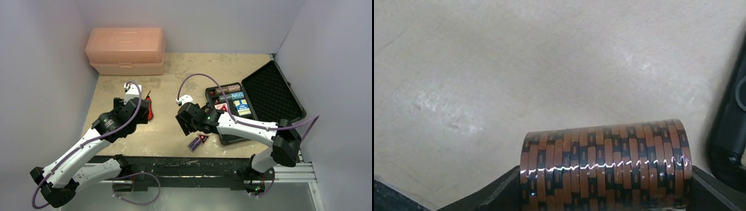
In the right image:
The z-distance from the camera to the surface at (587,114) is 25 cm.
Between the surface at (613,178) and the surface at (508,101), the lens is nearest to the surface at (613,178).
Measured from the camera, the surface at (701,209) is 11 cm away.
